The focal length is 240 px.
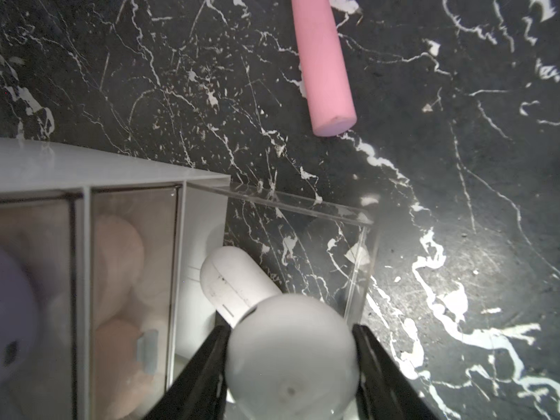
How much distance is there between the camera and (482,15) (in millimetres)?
116

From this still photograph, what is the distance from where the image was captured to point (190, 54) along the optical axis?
167 millimetres

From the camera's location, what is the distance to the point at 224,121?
0.167 metres

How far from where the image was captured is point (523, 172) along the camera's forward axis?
12.1 cm

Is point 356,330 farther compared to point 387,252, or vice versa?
point 387,252

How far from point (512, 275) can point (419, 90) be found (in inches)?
4.52

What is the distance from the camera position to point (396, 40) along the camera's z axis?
0.129 meters

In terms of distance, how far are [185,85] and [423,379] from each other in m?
0.252

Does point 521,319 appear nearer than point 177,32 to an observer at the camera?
Yes

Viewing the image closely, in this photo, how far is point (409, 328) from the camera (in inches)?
5.94

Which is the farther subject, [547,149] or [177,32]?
[177,32]

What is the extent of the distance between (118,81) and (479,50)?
0.798ft

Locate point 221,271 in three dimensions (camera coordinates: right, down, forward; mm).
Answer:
(-36, 36, 149)

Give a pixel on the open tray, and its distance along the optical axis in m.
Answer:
(361, 225), 0.150 m

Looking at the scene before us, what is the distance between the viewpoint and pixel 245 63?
6.17 inches

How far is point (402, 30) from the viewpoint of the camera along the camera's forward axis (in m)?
0.128

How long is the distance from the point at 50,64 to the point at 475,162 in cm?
32.5

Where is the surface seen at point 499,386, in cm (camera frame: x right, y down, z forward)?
(13.8, 10.4, 14.0)
